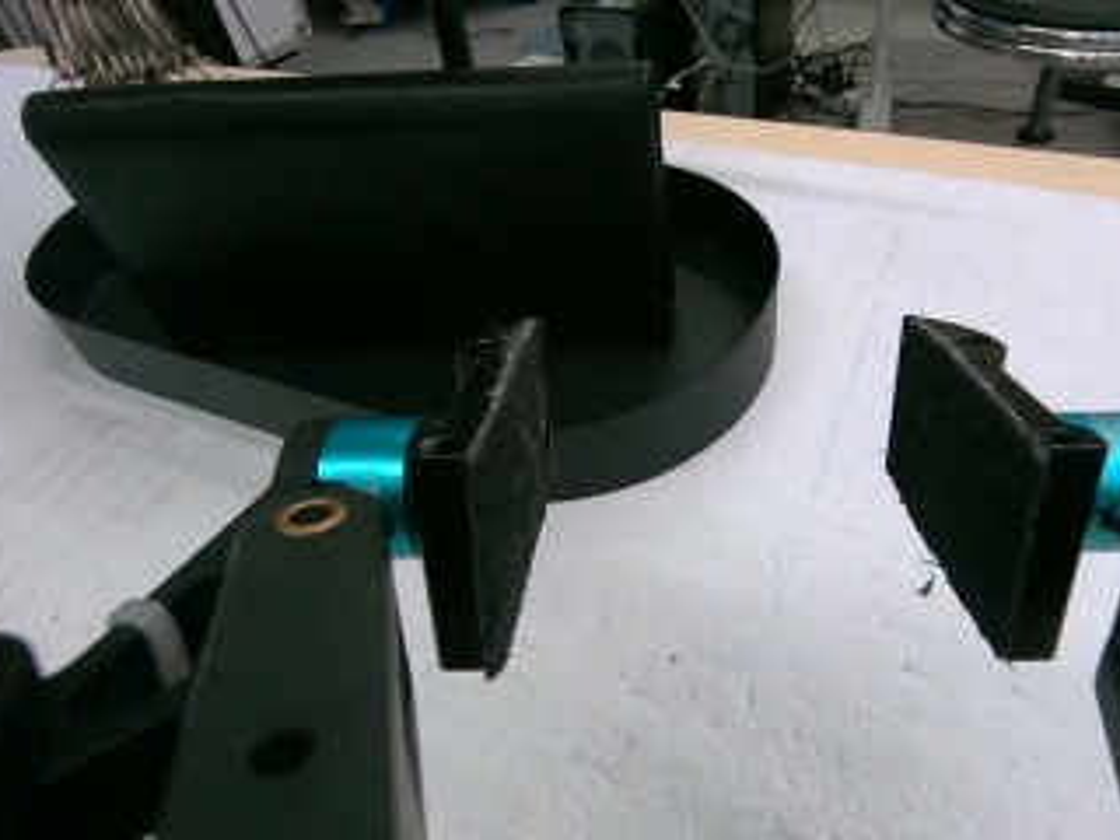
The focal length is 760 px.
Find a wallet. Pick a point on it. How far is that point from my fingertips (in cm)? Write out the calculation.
Where the fingertips would meet: pixel (720, 463), depth: about 11.2 cm
Wallet: pixel (330, 215), depth: about 23.5 cm
Ahead = object depth - fingertip depth = 23.5 - 11.2 = 12.3 cm
Right of the fingertips: about -11.1 cm
Down from the fingertips: about -7.0 cm
Distance = sqrt(ahead^2 + right^2 + down^2) = sqrt(12.3^2 + (-11.1)^2 + (-7.0)^2) = 18.0 cm
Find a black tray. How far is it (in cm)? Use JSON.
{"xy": [628, 428], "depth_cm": 20.6}
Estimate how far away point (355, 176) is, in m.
0.23
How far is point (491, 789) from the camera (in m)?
0.17
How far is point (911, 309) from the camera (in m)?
0.27
